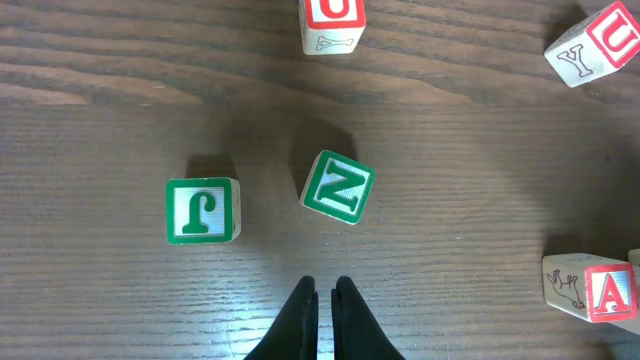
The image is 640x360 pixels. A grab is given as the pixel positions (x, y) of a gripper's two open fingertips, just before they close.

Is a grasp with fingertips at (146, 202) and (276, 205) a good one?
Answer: Yes

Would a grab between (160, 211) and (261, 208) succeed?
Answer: Yes

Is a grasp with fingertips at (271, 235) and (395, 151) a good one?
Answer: Yes

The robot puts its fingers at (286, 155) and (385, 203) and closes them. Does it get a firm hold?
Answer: Yes

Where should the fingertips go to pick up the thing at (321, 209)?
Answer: [[288, 170], [375, 205]]

